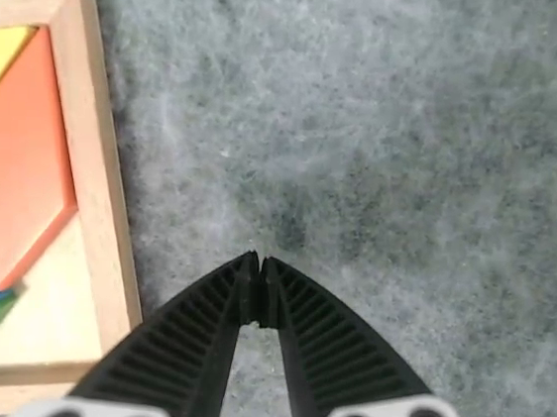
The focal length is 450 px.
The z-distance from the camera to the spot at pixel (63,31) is 4.6 inches.
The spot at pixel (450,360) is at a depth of 5.6 inches.
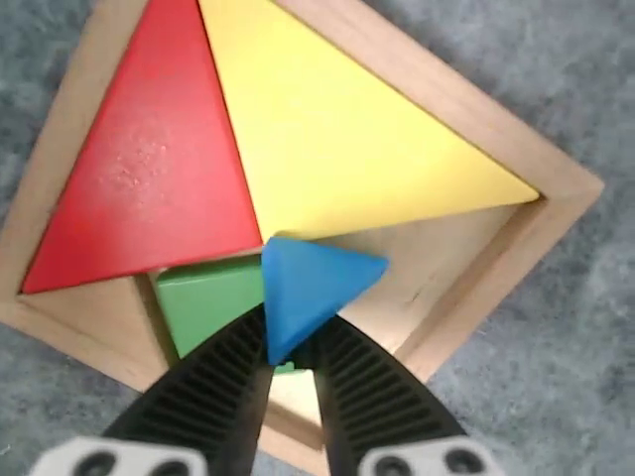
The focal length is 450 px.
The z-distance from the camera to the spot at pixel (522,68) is 4.4 inches.
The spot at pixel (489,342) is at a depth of 5.5 inches.
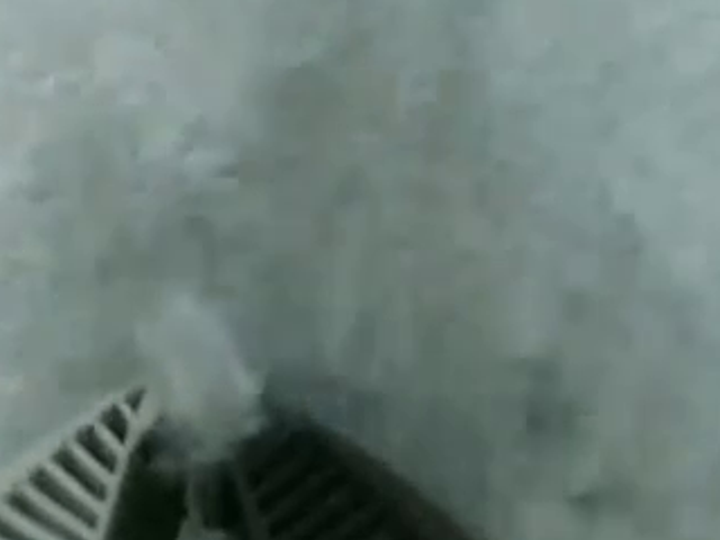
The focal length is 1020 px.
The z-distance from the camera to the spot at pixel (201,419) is 4.3 inches.
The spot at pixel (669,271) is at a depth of 4.2 inches.
